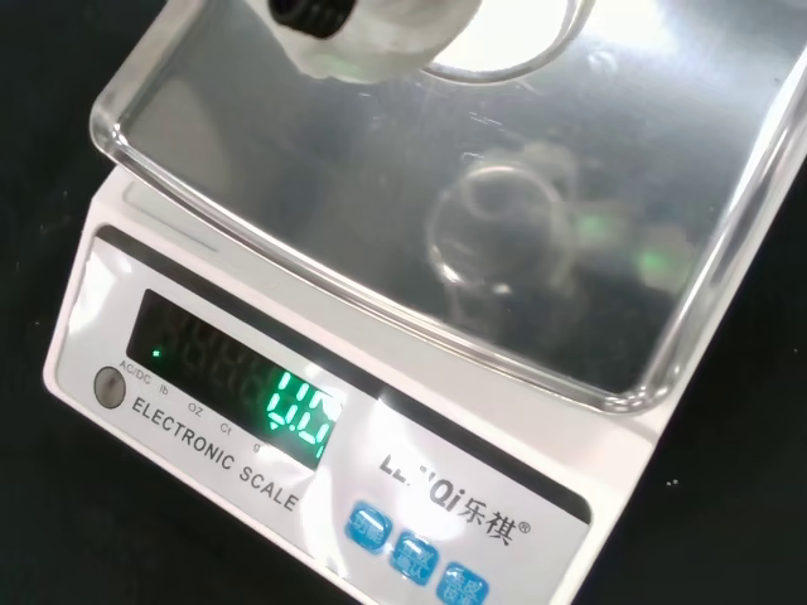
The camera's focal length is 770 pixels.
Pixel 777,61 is 7.5 cm above the table.
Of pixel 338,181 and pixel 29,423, pixel 29,423 is lower.
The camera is 26.6 cm above the table.
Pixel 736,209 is 7.5 cm above the table.
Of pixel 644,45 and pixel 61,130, pixel 644,45 is higher.
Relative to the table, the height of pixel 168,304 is 4.3 cm.
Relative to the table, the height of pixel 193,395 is 3.2 cm.
